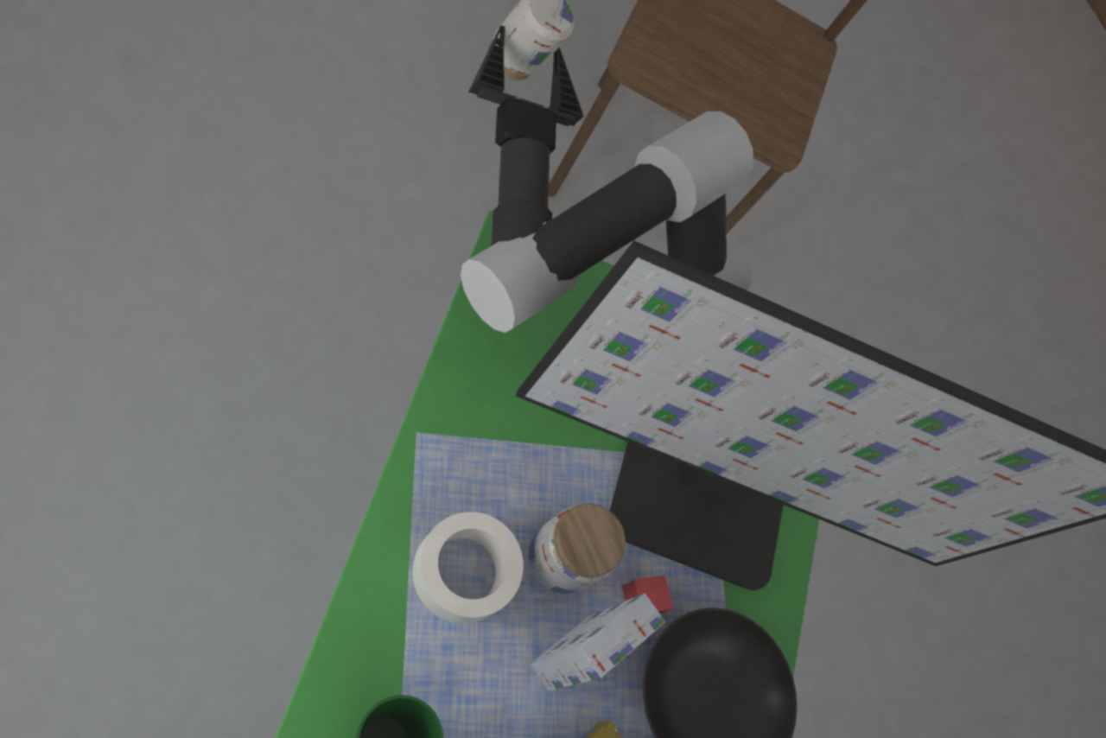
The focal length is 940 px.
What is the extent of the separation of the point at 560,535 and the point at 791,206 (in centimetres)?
170.4

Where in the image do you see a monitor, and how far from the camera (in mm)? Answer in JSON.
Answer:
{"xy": [795, 430], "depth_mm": 938}

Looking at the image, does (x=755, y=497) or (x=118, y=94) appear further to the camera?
(x=118, y=94)

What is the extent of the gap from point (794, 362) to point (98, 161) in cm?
163.5

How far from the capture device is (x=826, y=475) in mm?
1006

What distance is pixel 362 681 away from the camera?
0.979 metres

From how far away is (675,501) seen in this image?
1.157 m

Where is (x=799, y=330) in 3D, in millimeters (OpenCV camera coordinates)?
(206, -32, 785)

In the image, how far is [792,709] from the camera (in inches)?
41.84

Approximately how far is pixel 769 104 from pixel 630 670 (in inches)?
50.55

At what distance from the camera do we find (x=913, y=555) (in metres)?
1.127

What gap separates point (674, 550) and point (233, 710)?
93.1 cm

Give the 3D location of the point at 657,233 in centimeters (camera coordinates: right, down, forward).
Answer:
(25.4, -33.0, 229.8)

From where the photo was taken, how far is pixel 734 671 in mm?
1103

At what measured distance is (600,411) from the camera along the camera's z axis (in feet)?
3.357

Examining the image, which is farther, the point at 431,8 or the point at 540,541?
the point at 431,8

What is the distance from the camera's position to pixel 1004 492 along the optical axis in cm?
92.9

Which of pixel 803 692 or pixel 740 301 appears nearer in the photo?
pixel 740 301
